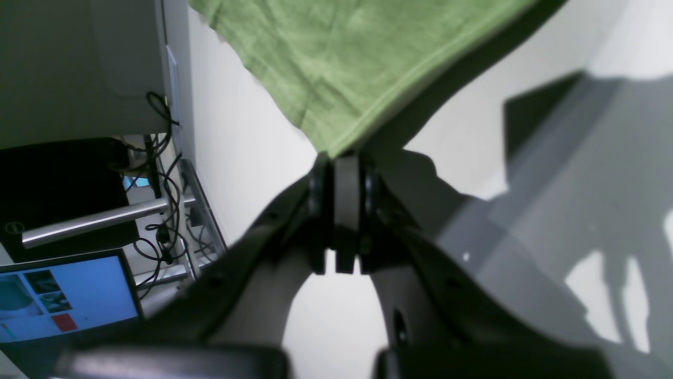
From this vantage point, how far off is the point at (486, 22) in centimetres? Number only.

8.3

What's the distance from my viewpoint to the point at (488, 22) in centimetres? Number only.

8.2

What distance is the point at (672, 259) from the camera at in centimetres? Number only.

6.4

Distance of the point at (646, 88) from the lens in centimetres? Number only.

6.1

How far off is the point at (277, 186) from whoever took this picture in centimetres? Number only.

25.0

